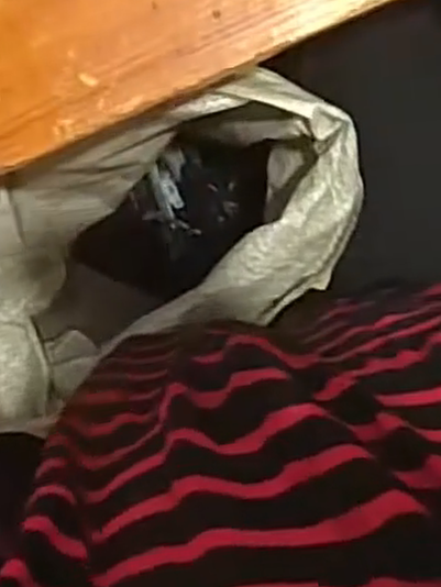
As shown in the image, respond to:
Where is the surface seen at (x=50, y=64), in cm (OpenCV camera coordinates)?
(-9.1, -12.2, 40.9)

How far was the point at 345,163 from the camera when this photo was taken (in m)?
0.493

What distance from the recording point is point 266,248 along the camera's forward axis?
498 millimetres

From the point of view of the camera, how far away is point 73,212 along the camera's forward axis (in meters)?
0.641

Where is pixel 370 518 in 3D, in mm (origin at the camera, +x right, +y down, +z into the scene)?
(47, 71, 272)

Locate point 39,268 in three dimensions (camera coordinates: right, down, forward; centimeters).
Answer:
(-13.4, -1.8, 58.0)

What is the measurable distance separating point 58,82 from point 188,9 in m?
0.079

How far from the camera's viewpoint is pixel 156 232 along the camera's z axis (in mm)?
753

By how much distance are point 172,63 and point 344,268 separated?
196 mm

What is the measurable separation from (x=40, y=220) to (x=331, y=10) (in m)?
0.313

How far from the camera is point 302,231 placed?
0.495 metres

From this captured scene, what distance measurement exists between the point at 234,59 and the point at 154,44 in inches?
1.68

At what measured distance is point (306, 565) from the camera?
35.7cm

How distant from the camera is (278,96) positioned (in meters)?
0.477

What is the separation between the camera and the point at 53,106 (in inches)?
16.28

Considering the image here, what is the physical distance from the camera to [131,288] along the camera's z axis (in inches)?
29.82

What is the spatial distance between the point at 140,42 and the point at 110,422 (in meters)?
0.193
